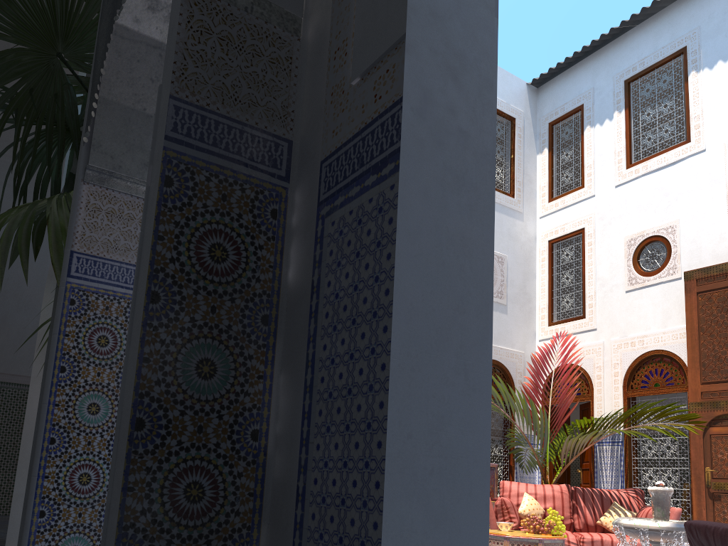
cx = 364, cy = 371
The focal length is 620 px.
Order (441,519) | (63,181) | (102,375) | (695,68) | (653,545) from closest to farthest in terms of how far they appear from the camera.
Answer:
(441,519)
(102,375)
(653,545)
(63,181)
(695,68)

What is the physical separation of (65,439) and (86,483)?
16cm

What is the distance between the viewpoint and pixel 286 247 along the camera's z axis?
1300 millimetres

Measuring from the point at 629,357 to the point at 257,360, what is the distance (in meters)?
5.29

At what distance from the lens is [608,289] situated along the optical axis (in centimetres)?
609

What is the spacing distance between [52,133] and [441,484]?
3288mm

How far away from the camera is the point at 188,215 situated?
119cm

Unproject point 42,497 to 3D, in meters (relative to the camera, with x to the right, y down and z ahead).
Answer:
(-1.01, 0.39, 1.95)

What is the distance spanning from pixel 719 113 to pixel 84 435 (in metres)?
5.78

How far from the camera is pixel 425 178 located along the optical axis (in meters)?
0.72

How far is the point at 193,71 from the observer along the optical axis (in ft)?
4.03

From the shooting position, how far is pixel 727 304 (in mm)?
5029

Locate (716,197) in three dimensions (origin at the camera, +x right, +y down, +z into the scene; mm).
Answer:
(3011, -1482, 5323)

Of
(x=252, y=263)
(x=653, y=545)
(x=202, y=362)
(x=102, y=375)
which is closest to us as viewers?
(x=202, y=362)

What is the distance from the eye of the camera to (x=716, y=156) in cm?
538

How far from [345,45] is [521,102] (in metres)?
6.67

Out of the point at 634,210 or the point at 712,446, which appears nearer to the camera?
the point at 712,446

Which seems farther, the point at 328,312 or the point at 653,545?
the point at 653,545

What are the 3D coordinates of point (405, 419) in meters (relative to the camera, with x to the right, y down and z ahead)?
(0.04, 0.05, 0.66)

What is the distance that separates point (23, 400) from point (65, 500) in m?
5.12

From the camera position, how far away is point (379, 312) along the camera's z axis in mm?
959

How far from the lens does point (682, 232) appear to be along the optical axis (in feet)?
18.1

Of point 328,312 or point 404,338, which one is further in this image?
point 328,312
